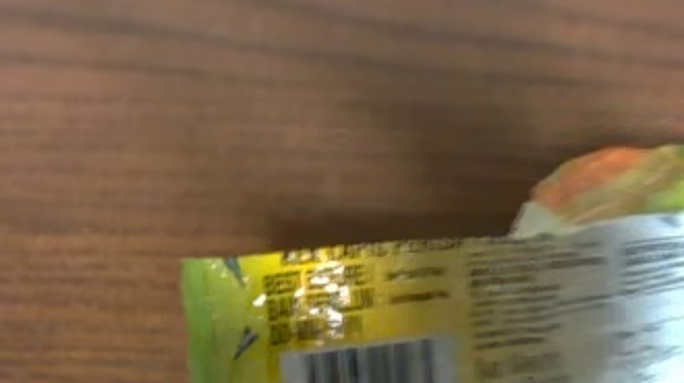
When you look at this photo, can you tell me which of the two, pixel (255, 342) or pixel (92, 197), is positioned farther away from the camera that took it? pixel (92, 197)
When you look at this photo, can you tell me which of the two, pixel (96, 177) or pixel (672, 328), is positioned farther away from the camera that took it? pixel (96, 177)
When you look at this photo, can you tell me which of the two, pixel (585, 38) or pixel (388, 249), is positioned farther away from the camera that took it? pixel (585, 38)
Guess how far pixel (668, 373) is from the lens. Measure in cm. 13.2
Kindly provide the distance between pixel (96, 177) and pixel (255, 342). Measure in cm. 9.4
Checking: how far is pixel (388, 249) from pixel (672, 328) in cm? 6.2
